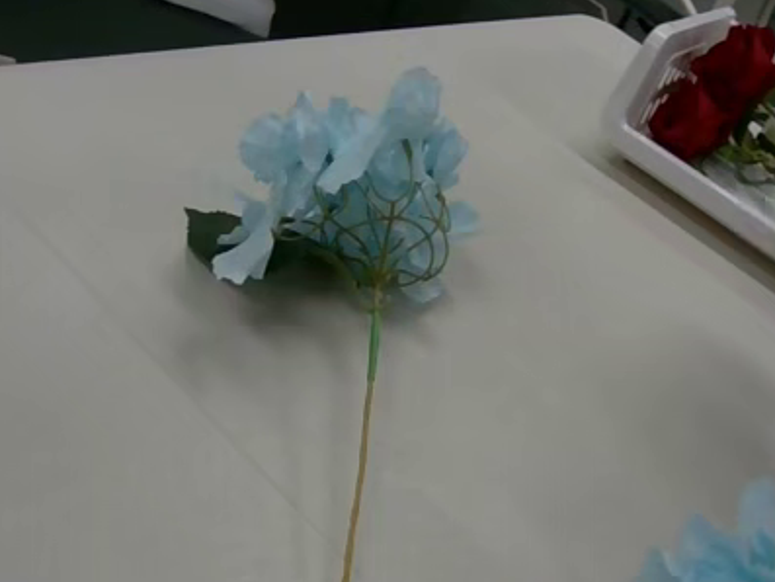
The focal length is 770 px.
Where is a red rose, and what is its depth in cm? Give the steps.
Position in the image: (688, 124)
Opposite edges: (661, 103), (723, 141)
Size in the image = √((723 - 661)² + (141 - 103)²) = 73 px
True size ≈ 7.2 cm
Distance = focal length × true size / size in the image = 770 × 7.2 / 73 = 75.9 cm
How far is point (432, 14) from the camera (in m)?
2.95
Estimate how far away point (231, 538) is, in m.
0.31
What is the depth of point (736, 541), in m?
0.29
